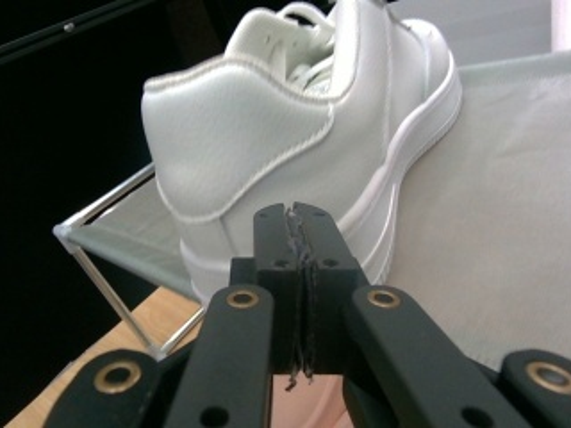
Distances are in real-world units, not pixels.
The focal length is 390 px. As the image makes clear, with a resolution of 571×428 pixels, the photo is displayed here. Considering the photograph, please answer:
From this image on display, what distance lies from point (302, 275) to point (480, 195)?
0.139 m

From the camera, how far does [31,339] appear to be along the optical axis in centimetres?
111.3

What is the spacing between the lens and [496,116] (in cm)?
24.1

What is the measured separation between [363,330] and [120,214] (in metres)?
0.302

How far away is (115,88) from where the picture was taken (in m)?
1.142

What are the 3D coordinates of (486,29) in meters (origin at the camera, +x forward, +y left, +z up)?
(1.402, -0.698, 0.646)

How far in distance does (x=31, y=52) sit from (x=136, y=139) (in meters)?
0.372

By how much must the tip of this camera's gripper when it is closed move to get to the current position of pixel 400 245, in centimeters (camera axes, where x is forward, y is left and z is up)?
(6.7, -5.2, -0.8)

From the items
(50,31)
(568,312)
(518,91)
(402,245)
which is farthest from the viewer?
(50,31)

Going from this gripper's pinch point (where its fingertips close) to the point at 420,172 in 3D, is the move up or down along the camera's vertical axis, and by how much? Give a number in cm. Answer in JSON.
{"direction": "up", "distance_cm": 3.0}

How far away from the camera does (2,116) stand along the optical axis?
93.9cm

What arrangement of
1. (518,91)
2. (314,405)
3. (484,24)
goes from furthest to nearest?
(484,24) > (314,405) > (518,91)

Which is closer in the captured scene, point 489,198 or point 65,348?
point 489,198

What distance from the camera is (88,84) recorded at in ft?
3.543

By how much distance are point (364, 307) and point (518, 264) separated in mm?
108

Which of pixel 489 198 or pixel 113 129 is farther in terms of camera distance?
pixel 113 129

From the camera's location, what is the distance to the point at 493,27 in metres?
1.389

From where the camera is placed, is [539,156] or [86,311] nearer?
[539,156]

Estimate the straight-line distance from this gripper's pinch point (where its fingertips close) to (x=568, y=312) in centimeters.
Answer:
9.3

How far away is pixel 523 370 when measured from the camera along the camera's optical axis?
58mm

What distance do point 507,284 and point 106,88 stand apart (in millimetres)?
1223

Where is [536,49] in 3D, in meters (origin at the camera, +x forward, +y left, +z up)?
(1.359, -0.837, 0.554)

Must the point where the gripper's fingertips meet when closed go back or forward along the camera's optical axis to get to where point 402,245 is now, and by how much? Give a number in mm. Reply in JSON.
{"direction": "forward", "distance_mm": 67}

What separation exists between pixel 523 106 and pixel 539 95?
1.3cm

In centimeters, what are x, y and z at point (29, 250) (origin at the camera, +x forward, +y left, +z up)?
(106.0, 73.9, -10.6)

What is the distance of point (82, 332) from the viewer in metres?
1.223

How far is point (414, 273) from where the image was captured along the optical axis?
0.161m
